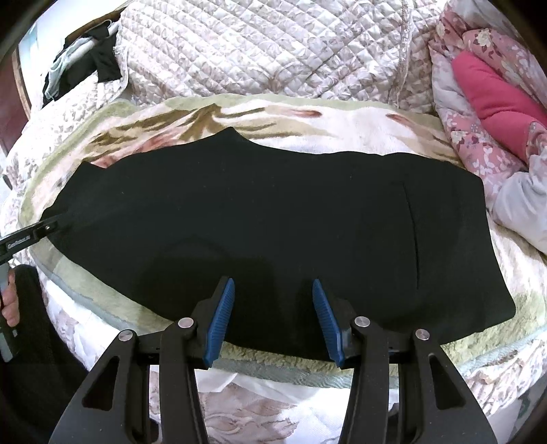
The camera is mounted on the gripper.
Operator: What's the range from the camera to the black pants at 274,212? Answer in a sentence.
Robot: The black pants at 274,212 lies at roughly 16.1 centimeters from the camera.
Operator: Camera distance of the bed at 260,386? Answer in a sentence.
Robot: In camera coordinates, the bed at 260,386 has a depth of 11.5 centimeters.
Operator: The black pants at 274,212 and the bed at 260,386: distance? Answer in a sentence.
Robot: The segment joining the black pants at 274,212 and the bed at 260,386 has a length of 13.0 centimeters.
